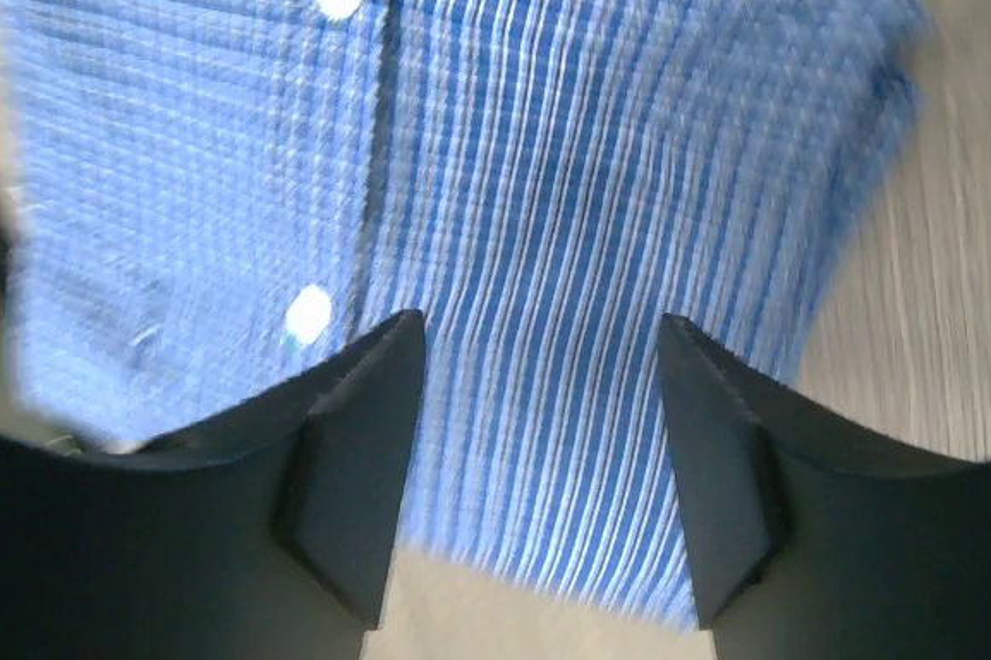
Input: How far back from the lens is the blue cloth? Use inches. A rough figure will do.
Output: 7
Input: From this vantage point, how far off is the white button at (310,311)? Use inches. A rough figure will do.
Output: 7
